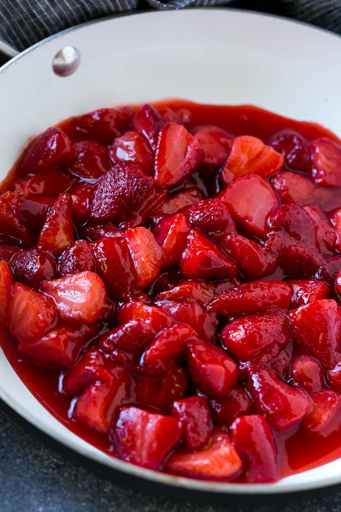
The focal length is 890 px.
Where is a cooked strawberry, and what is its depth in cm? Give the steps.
Position in the image: (252, 299)
Edges: (209, 306), (290, 291)
Size in pixels = √((290 - 209)² + (306 - 291)²) = 82 px
Real size ≈ 3.4 cm
Distance = focal length · real size / size in pixels = 890 · 3.4 / 82 = 36.9 cm
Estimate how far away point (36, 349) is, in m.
0.347
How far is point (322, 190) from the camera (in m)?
0.429
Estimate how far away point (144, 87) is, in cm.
44.9
